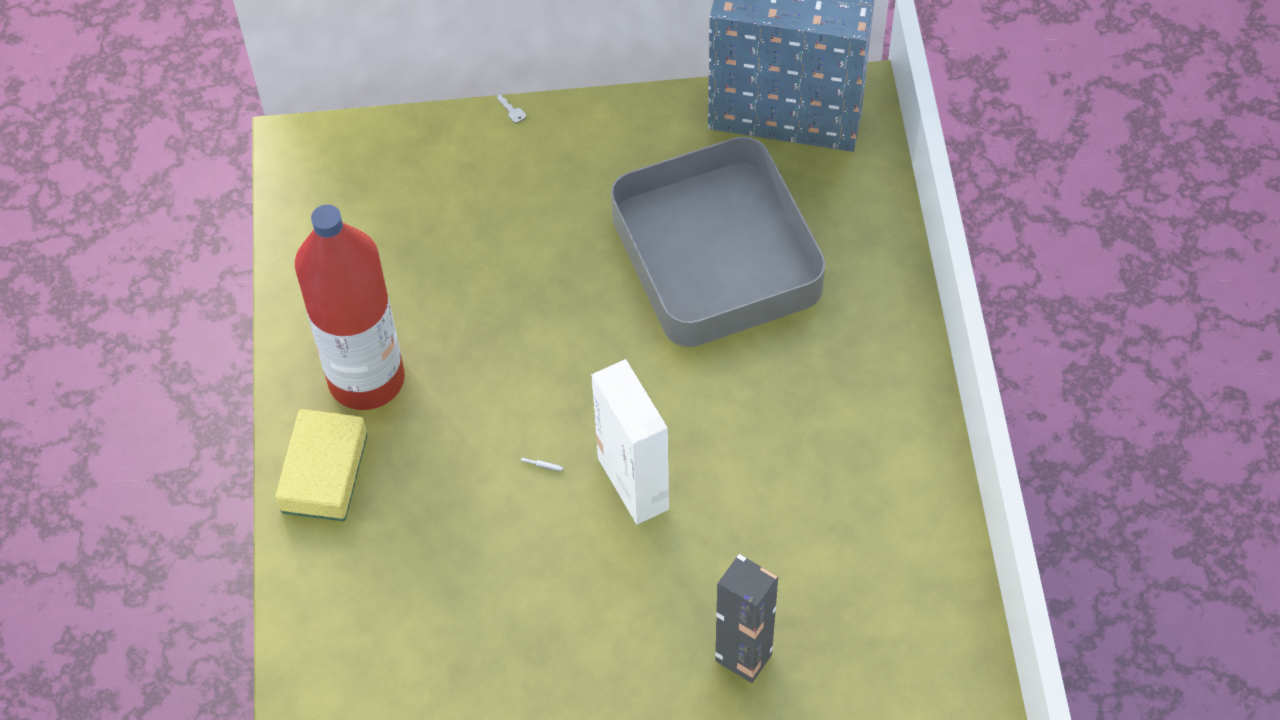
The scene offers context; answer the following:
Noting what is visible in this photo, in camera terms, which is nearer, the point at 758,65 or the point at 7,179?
the point at 758,65

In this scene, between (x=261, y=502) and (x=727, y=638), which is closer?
(x=727, y=638)

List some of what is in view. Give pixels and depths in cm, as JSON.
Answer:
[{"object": "bin", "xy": [717, 241], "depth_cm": 248.0}, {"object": "key", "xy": [512, 112], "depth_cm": 258.6}]

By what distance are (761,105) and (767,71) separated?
64 millimetres

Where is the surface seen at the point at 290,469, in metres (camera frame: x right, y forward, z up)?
(-0.378, 2.292, -0.119)

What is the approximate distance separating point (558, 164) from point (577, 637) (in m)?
0.620

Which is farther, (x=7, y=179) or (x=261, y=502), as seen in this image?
(x=7, y=179)

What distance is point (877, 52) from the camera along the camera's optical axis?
2.803 m

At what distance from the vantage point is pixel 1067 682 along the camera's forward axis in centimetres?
301.6

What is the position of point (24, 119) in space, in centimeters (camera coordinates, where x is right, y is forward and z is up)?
(-104.4, 359.0, 40.8)

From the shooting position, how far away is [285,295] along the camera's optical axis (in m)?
2.456

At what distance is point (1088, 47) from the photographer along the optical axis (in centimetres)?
362.6

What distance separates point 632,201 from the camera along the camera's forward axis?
251.3 cm

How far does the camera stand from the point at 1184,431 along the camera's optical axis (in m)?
3.227

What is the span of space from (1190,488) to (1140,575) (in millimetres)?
171

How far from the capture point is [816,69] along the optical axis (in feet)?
7.984

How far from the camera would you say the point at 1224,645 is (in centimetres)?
304.1

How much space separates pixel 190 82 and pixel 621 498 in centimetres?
164.1
